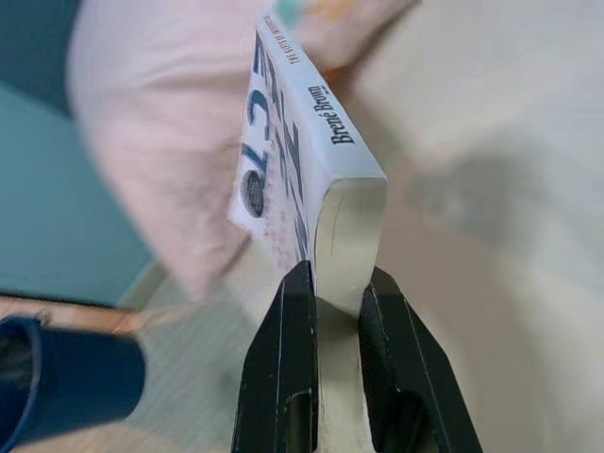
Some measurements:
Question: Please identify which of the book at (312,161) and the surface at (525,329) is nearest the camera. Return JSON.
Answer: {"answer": "book at (312,161)"}

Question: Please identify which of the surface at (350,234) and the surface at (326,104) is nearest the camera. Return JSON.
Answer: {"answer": "surface at (350,234)"}

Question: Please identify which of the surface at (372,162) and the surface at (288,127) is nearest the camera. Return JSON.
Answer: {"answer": "surface at (372,162)"}

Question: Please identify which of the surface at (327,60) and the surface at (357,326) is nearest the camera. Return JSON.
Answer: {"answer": "surface at (357,326)"}

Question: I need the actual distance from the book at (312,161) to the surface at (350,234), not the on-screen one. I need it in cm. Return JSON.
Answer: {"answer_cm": 1.9}

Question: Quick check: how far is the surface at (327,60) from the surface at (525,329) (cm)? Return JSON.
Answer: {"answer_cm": 25.7}

